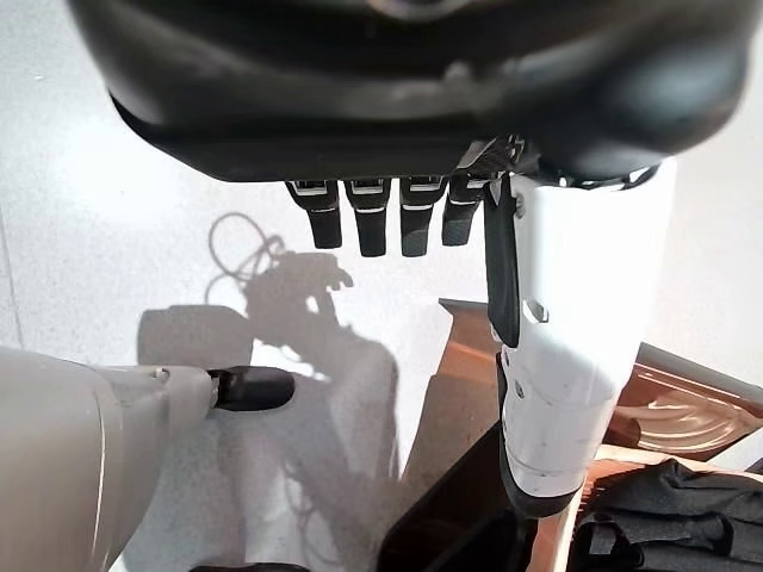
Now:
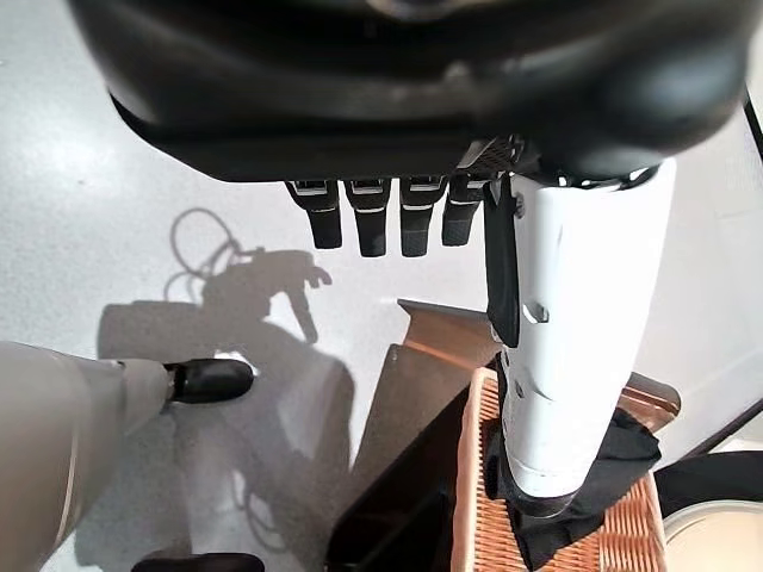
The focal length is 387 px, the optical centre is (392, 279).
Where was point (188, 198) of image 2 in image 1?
[225, 203]
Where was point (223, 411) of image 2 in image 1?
[267, 418]
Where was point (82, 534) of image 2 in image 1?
[136, 545]
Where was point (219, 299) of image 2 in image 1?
[259, 303]
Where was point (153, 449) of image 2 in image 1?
[200, 457]
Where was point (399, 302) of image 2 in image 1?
[441, 301]
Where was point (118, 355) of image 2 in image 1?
[163, 362]
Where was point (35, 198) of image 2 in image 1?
[80, 210]
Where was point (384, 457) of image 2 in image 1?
[432, 464]
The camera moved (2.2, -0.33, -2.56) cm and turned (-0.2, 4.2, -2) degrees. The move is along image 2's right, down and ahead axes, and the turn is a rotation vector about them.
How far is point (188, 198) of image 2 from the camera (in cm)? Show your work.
In image 1: (225, 203)
Lens distortion: small
Corrected for the turn = (225, 203) rotated by (0.2, -4.2, 2) degrees = (193, 192)
Disparity in y = 192 - 198 = -6 px, too small to triangulate
Estimated depth ≈ 63.3 cm
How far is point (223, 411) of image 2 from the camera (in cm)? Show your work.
In image 1: (267, 418)
Lens distortion: small
Corrected for the turn = (267, 418) rotated by (0.2, -4.2, 2) degrees = (230, 415)
Disparity in x = 230 - 223 = 7 px, too small to triangulate
Estimated depth ≈ 59.5 cm
